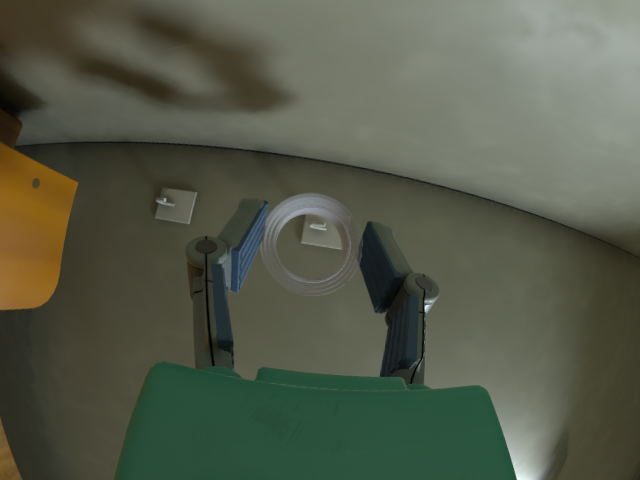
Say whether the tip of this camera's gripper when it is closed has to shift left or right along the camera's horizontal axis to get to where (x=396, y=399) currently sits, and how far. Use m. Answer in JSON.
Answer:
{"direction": "right", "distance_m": 0.017}

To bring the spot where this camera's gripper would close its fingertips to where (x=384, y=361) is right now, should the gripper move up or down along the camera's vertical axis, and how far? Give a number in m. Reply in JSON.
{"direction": "down", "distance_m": 0.042}

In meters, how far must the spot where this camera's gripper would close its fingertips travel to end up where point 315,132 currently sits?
0.090

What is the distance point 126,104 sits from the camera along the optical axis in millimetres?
147

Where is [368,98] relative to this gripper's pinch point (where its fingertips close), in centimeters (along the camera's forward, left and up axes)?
(0.3, -2.9, 7.7)

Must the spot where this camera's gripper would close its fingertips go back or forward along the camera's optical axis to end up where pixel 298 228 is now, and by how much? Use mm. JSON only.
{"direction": "forward", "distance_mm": 86}

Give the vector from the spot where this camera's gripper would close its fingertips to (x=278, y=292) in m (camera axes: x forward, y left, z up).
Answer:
(0.078, 0.030, -0.040)

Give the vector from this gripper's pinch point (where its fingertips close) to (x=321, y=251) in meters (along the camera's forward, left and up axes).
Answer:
(0.084, -0.004, -0.009)

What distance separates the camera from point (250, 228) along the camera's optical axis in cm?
10.4

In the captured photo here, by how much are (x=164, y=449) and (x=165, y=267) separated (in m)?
0.206

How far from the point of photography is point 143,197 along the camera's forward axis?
0.208 meters

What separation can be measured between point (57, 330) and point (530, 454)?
58.8 centimetres

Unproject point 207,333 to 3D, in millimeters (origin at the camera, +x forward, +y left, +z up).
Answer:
(61, 28, -24)

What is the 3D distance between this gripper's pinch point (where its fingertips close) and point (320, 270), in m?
0.086

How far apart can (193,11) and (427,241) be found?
0.741ft

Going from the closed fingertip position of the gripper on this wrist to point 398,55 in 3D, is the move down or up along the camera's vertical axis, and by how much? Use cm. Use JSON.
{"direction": "up", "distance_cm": 8.1}

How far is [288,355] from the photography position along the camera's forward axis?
199mm

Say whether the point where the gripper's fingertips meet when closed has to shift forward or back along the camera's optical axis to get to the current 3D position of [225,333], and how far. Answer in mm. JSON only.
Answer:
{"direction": "back", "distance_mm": 65}

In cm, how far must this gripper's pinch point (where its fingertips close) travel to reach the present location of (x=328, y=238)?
8.5

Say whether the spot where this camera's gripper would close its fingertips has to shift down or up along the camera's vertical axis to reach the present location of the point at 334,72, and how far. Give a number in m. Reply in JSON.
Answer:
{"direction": "up", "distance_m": 0.082}
